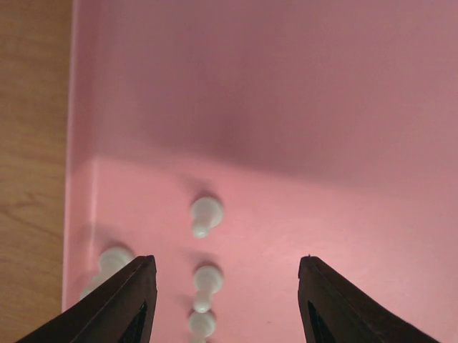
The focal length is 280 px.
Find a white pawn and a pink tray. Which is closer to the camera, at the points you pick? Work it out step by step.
White pawn: at (209, 279), depth ≈ 14.8 cm
Pink tray: at (309, 112), depth ≈ 12.5 cm
Depths: 12.5 < 14.8
Answer: pink tray
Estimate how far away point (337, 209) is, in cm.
13.5
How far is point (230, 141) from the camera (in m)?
0.132
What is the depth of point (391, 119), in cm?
12.2
